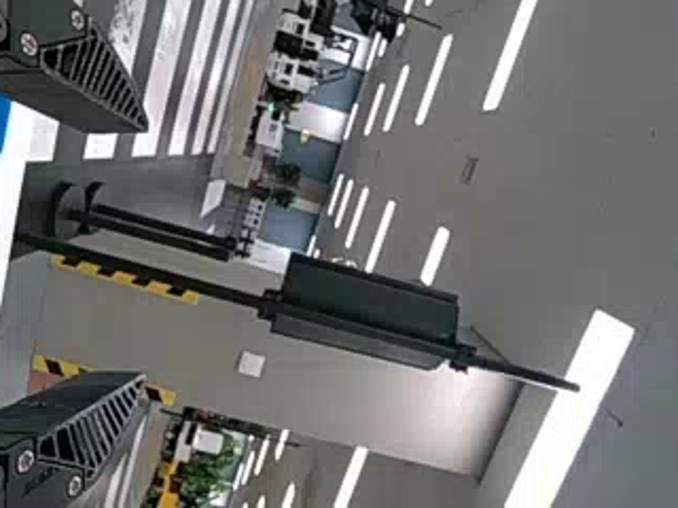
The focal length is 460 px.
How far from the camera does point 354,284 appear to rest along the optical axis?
178.9 cm

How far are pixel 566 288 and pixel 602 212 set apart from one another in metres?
0.44

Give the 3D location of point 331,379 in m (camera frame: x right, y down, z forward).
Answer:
(-0.046, 0.705, 2.567)

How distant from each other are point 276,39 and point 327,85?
2946 mm

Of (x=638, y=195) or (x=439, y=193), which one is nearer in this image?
(x=638, y=195)

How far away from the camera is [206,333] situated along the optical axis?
7.978ft

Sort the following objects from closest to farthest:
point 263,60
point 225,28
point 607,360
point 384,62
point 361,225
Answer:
point 607,360
point 225,28
point 263,60
point 361,225
point 384,62

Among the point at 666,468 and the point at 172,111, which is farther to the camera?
the point at 172,111

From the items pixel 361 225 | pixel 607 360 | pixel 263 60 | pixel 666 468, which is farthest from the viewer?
pixel 361 225

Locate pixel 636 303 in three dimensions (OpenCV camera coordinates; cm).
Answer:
(129.1, 21.7, 206.7)

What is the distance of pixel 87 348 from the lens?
93.08 inches

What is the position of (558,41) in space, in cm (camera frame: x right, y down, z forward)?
(162.6, -158.9, 349.1)

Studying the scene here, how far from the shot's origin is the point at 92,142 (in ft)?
7.80

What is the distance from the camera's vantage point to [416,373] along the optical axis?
2.62m

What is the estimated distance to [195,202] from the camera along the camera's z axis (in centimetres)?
586.4

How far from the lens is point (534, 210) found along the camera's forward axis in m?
3.12

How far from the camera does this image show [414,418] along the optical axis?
2.66 m

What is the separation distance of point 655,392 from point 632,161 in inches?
45.51

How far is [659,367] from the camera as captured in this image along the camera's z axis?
186.3cm

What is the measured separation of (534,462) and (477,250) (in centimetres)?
176.9

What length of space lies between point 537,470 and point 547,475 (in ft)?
0.28

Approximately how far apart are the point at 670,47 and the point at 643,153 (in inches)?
22.20

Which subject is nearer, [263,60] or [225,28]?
[225,28]
